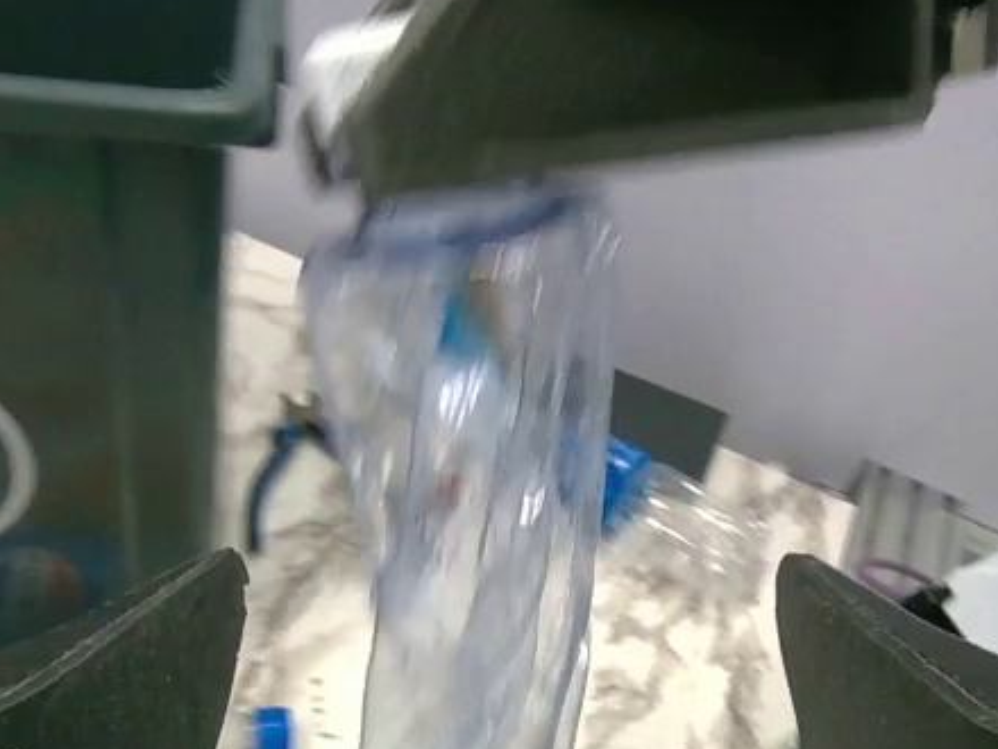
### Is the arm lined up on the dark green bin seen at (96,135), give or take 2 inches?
no

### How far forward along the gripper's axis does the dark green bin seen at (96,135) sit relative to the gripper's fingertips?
approximately 6.2 inches

